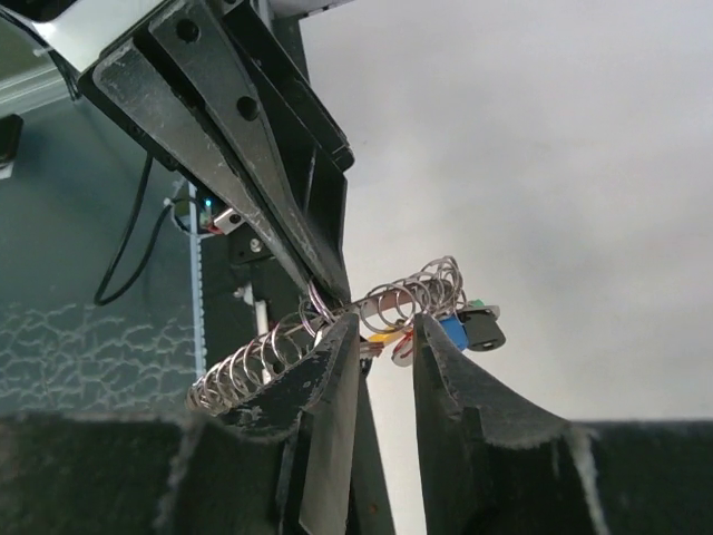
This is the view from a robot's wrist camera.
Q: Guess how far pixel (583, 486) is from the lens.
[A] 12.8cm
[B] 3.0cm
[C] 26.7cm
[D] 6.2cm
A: [B] 3.0cm
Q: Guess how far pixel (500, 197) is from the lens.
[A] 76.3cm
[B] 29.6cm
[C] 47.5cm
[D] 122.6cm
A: [C] 47.5cm
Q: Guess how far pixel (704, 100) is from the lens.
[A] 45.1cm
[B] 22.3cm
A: [A] 45.1cm
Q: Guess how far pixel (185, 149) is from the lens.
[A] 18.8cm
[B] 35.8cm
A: [A] 18.8cm
